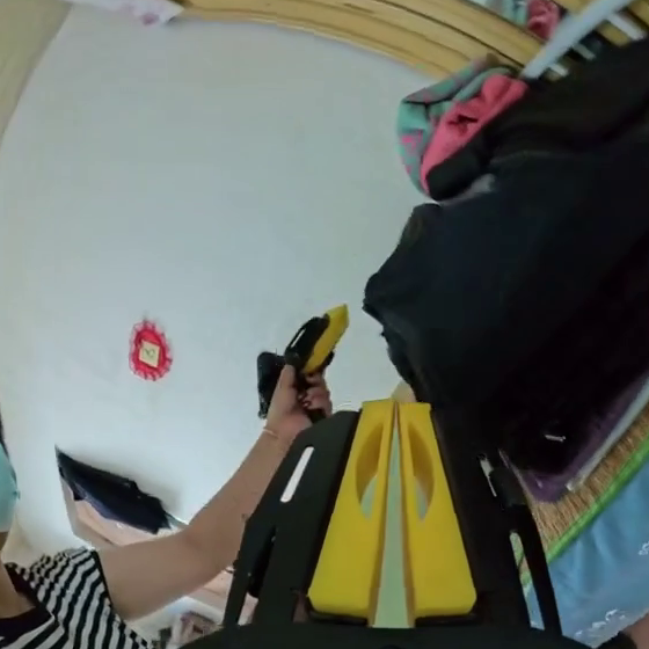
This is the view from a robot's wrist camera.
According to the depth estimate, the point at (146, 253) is 1.39 m from the camera.
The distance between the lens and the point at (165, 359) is 1.62 m.
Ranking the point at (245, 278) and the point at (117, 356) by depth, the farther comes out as the point at (117, 356).
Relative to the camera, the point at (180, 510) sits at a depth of 2.36 m.
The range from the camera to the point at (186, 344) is 1.55 m.
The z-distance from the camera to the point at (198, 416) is 1.74 m.
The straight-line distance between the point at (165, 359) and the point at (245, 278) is 0.66 m.
